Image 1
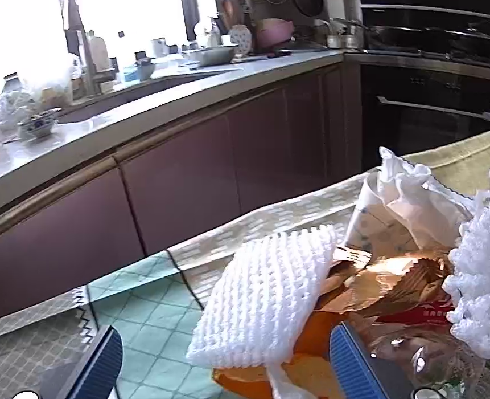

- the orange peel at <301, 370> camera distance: 6.8in
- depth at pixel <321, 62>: 53.3in
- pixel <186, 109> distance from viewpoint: 28.5in
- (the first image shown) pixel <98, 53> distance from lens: 41.2in
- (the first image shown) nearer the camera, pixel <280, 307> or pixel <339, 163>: Pixel <280, 307>
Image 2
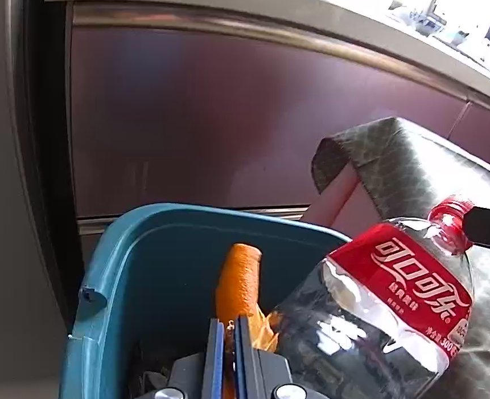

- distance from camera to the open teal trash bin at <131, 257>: 8.6in
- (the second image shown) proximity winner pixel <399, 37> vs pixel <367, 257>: Pixel <367, 257>
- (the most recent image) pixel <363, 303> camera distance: 5.4in
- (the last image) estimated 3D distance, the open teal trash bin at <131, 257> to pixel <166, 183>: 12.0in
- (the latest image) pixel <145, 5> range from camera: 13.0in
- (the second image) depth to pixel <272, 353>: 3.8in
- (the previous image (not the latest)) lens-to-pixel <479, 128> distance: 54.0in
